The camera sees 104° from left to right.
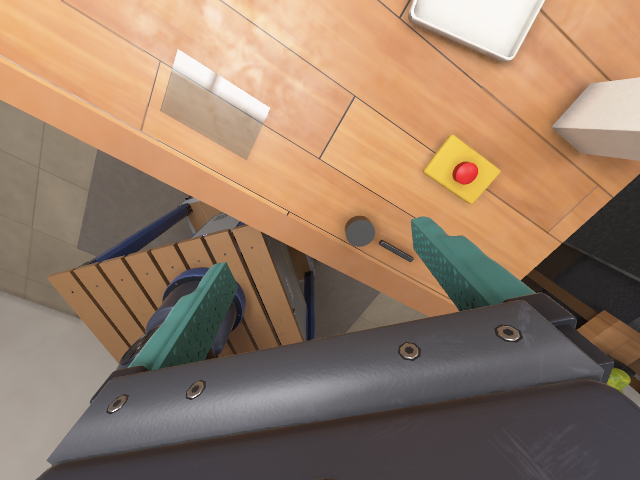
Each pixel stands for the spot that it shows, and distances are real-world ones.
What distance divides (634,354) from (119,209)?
261.7 centimetres

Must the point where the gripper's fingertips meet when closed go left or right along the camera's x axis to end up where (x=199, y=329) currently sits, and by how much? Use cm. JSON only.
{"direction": "left", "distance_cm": 5.4}

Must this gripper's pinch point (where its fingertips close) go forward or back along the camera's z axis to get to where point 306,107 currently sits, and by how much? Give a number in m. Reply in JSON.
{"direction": "forward", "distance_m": 0.283}

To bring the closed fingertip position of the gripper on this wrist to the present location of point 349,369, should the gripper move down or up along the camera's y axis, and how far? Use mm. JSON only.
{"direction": "down", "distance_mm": 19}

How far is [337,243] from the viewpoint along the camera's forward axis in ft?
1.808

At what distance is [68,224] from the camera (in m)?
1.477

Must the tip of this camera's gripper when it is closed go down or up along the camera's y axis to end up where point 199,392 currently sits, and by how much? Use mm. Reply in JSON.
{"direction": "down", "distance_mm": 26}

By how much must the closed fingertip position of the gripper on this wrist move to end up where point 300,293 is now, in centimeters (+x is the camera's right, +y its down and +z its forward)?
(-8.1, 21.3, 89.7)

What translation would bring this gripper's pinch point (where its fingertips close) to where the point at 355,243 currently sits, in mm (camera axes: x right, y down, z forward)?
(74, -2, 371)

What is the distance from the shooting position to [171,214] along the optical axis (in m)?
1.104

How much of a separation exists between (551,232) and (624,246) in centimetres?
97.5

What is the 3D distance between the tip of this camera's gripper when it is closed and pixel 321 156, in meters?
0.359

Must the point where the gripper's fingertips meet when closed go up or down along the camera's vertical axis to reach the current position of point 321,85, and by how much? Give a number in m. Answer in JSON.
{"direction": "up", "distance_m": 0.267}

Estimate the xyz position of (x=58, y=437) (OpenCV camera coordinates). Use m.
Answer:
(-1.347, 1.017, 1.300)

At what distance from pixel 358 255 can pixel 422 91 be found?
0.329 meters

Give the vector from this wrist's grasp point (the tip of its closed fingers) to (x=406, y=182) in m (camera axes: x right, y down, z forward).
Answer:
(0.170, -0.122, 0.343)

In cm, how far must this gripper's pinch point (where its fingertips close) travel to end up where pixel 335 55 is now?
39.6

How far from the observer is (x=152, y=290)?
2.167 feet

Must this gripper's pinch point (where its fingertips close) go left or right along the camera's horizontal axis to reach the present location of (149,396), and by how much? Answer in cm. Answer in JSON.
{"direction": "left", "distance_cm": 4.1}

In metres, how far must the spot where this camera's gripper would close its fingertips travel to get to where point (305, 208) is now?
0.371
